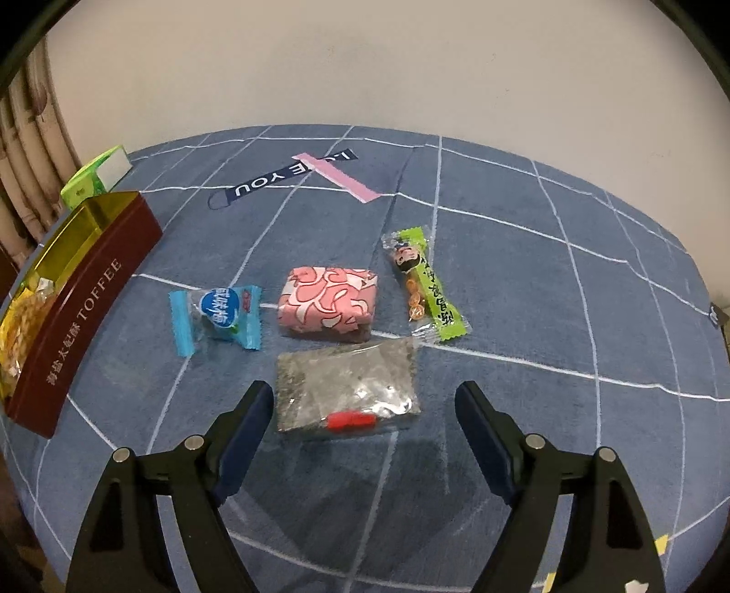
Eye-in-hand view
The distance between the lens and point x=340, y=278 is 142 mm.
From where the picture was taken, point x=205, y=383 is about 135 mm away.
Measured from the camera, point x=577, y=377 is 131 mm away.
